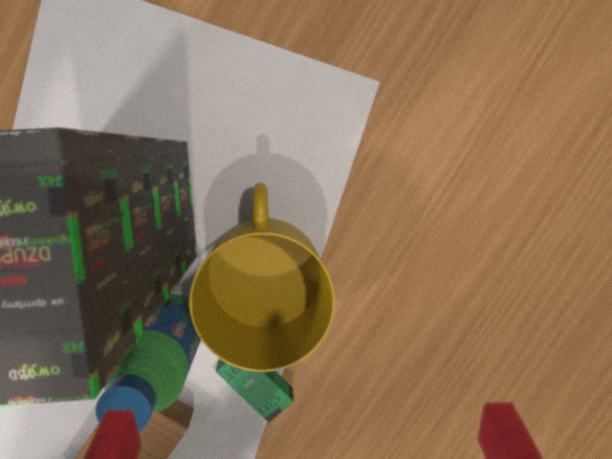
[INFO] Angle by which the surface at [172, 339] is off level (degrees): 90
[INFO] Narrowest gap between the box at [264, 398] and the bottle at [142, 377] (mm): 22
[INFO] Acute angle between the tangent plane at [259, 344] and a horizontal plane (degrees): 89
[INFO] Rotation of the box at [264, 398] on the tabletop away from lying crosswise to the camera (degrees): 48
